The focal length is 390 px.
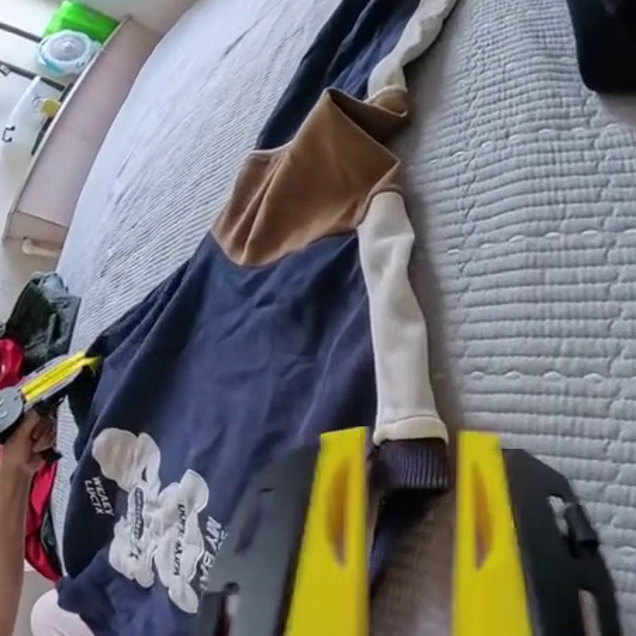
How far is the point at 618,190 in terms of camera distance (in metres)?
0.142

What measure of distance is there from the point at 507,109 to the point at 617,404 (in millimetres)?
175

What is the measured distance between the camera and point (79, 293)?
822 millimetres

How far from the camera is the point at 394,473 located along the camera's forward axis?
0.138 meters

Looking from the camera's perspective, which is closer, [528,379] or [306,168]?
[528,379]

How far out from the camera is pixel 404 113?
243 mm

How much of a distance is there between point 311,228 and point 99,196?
41.42 inches

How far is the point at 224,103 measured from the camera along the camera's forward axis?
53.4cm

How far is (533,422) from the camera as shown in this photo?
13.4cm

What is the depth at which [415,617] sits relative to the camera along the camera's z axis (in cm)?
13.6

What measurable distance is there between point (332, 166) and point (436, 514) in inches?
8.22

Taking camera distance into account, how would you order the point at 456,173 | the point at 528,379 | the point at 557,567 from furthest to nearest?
1. the point at 456,173
2. the point at 528,379
3. the point at 557,567

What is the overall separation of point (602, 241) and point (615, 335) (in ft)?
0.142

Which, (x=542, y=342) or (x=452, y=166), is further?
(x=452, y=166)

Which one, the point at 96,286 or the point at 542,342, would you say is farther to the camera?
the point at 96,286

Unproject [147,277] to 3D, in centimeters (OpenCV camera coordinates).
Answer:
(-21.5, -5.8, 49.2)

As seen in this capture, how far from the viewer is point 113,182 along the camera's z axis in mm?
956

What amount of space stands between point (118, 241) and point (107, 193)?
0.387 m

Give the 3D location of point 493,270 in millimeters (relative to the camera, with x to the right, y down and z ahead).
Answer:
(79, -25, 171)

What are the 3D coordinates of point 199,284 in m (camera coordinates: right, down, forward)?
(-0.102, -0.031, 0.341)

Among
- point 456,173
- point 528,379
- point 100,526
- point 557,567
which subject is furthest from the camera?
point 100,526

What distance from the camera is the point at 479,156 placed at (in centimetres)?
20.0

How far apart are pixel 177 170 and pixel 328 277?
427 millimetres
